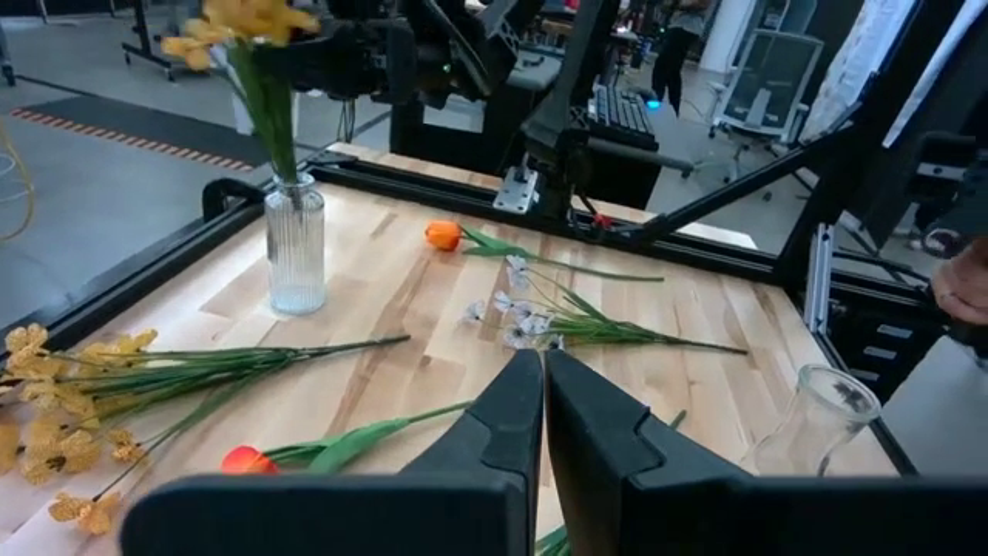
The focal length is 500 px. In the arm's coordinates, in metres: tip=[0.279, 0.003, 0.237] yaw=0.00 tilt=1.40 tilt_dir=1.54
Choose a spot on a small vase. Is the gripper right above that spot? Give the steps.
Small vase: pixel (294, 206)
Going straight down, the gripper lands: below the picture
Offset right in the picture ~ -0.171 m
Offset up in the picture ~ 0.331 m
Picture right, in the arm's axes = (cos(yaw), sin(yaw)) = (cos(0.00), sin(0.00)) = (1.000, 0.000)
Picture up, in the arm's axes = (-sin(yaw), cos(yaw)) = (0.000, 1.000)
Move = offset right * picture right + offset up * picture up = -0.171 * (1.000, 0.000) + 0.331 * (0.000, 1.000) = (-0.171, 0.331) m
Target = tip + move = (0.279, 0.003) + (-0.171, 0.331) = (0.108, 0.334) m
Length of the move = sqrt((-0.171)**2 + 0.331**2) = 0.373 m
Lined up (within 0.02 m)? 0.373 >= 0.02, so no
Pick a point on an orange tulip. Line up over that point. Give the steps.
Orange tulip: pixel (244, 462)
Going straight down, the gripper lands: below the picture
Offset right in the picture ~ -0.134 m
Offset up in the picture ~ 0.130 m
Picture right, in the arm's axes = (cos(yaw), sin(yaw)) = (cos(0.00), sin(0.00)) = (1.000, 0.000)
Picture up, in the arm's axes = (-sin(yaw), cos(yaw)) = (0.000, 1.000)
Move = offset right * picture right + offset up * picture up = -0.134 * (1.000, 0.000) + 0.130 * (0.000, 1.000) = (-0.134, 0.130) m
Target = tip + move = (0.279, 0.003) + (-0.134, 0.130) = (0.145, 0.133) m
Length of the move = sqrt((-0.134)**2 + 0.130**2) = 0.187 m
Lined up before the move (within 0.02 m)? 0.187 >= 0.02, so no
